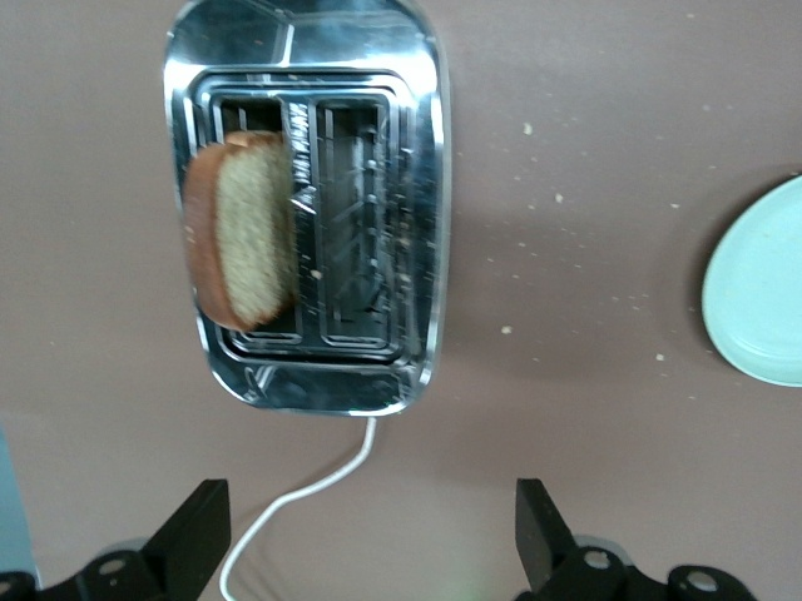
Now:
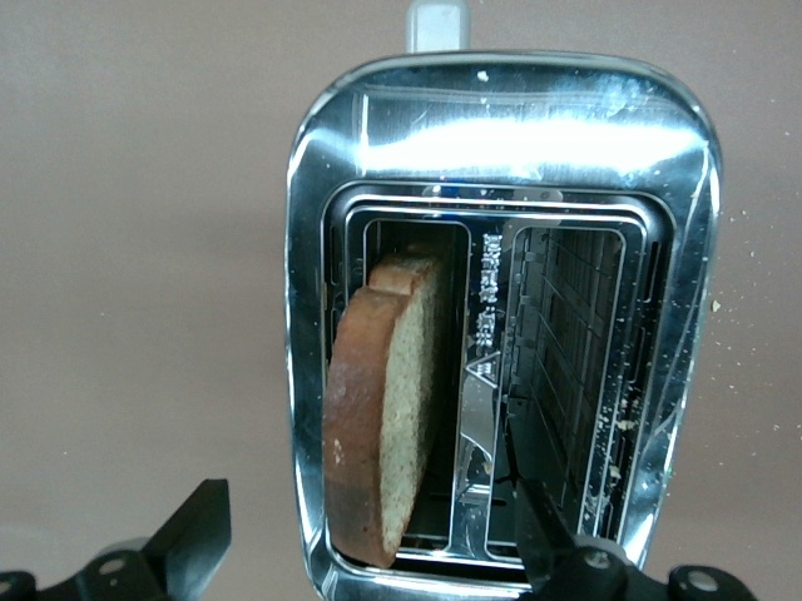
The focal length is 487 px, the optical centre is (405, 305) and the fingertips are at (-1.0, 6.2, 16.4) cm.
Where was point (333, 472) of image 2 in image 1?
[189, 249]
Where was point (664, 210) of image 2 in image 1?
[404, 83]
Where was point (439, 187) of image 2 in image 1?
[259, 73]
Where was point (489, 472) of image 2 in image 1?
[318, 279]
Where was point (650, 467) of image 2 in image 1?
[421, 267]
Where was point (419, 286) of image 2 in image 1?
[259, 145]
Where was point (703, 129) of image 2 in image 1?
[419, 26]
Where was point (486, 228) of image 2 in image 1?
[295, 101]
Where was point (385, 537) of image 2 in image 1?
[234, 304]
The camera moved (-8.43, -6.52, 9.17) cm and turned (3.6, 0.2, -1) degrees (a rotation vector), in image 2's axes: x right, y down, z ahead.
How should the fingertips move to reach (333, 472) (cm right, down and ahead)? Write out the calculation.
In image 1: (189, 249)
Lens distortion: small
With the camera's turn undone = (189, 249) rotated by (-3.6, -0.2, 1) degrees = (189, 276)
Disparity in y = 276 - 472 = -196 px
Pixels from centre = 276 - 305 = -29 px
Depth = (focal length · move down - pixels from centre · move ahead) / disparity = (487 · (-6.52) - (-29) · 9.17) / (-196) = (-3175.24 - (-265.93)) / (-196) = -2909.31 / (-196) = 14.8 cm
Right of the camera = (x - centre x) · depth / focal length = (333 - 405) · 14.8 / 487 = -2.2 cm
Down from the camera = (y - centre y) · depth / focal length = (472 - 305) · 14.8 / 487 = 5.1 cm
From the fingertips = (right, down, depth) - fingertips = (-2.2, 5.1, 14.8) - (-1.0, 6.2, 16.4) = (-1.2, -1.1, -1.6) cm
If I closed now, would that point be between the fingertips? maybe
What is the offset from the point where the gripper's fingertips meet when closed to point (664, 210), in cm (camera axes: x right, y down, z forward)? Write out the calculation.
In image 1: (404, 83)
Lens distortion: small
With the camera's turn undone = (404, 83) rotated by (-3.6, -0.2, 1) degrees = (406, 119)
Disparity in x = 406 - 664 = -258 px
Pixels from centre = 406 - 405 = 1 px
Depth = (focal length · move right - pixels from centre · move ahead) / disparity = (487 · (-8.43) - 1 · 9.17) / (-258) = (-4105.41 - 9.17) / (-258) = -4114.58 / (-258) = 15.9 cm
Right of the camera = (x - centre x) · depth / focal length = (664 - 405) · 15.9 / 487 = 8.5 cm
Down from the camera = (y - centre y) · depth / focal length = (210 - 305) · 15.9 / 487 = -3.1 cm
From the fingertips = (right, down, depth) - fingertips = (8.5, -3.1, 15.9) - (-1.0, 6.2, 16.4) = (9.5, -9.3, -0.5) cm
If I closed now, would that point be between the fingertips? no
